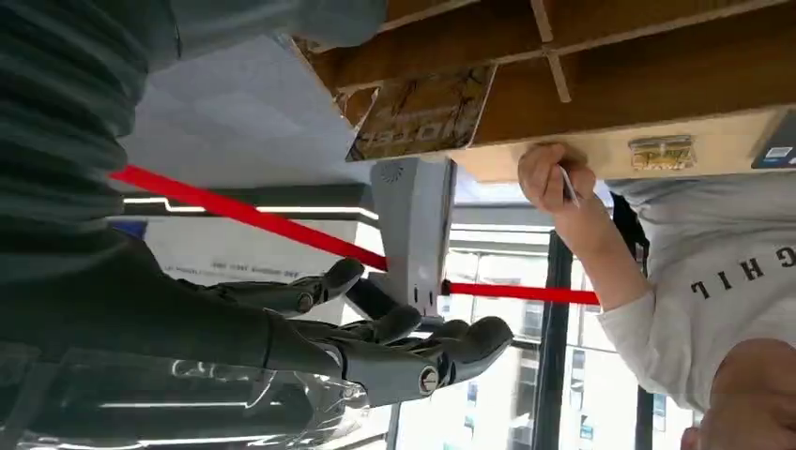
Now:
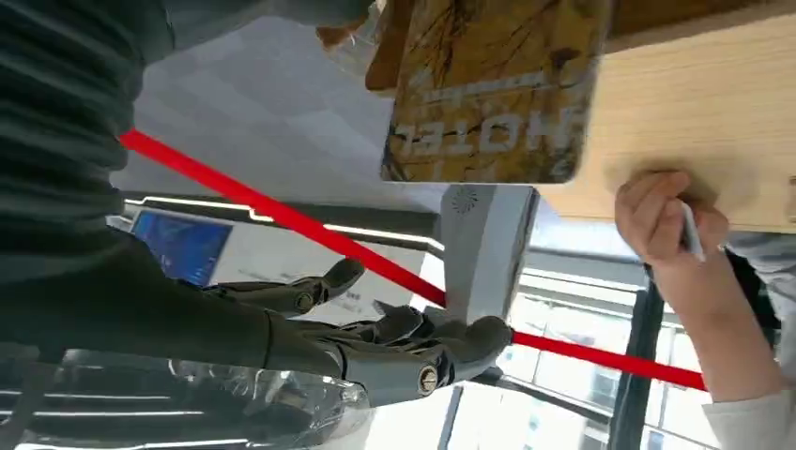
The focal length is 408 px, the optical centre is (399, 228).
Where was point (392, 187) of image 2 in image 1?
[316, 163]
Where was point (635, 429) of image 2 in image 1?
[560, 351]
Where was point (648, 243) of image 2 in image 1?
[542, 198]
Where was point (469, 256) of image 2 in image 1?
[403, 222]
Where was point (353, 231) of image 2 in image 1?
[284, 210]
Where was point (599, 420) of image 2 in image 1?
[530, 348]
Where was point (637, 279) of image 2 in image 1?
[549, 221]
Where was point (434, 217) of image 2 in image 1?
[360, 188]
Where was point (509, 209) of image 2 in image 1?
[432, 177]
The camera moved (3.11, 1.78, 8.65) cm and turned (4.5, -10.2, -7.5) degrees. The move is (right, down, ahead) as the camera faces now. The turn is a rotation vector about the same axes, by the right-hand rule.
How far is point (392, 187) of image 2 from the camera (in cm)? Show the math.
Match in image 1: (316, 163)
Lens distortion: small
Corrected for the turn = (316, 163) rotated by (-4.5, 10.2, 7.5) degrees = (397, 191)
Disparity in x = 397 − 392 = 5 px, too small to triangulate
Estimated depth ≈ 299.8 cm
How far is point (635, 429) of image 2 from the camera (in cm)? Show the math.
Match in image 1: (560, 351)
Lens distortion: small
Corrected for the turn = (560, 351) rotated by (-4.5, 10.2, 7.5) degrees = (635, 428)
Disparity in y = 428 − 429 = -1 px, too small to triangulate
Estimated depth ≈ 271.3 cm
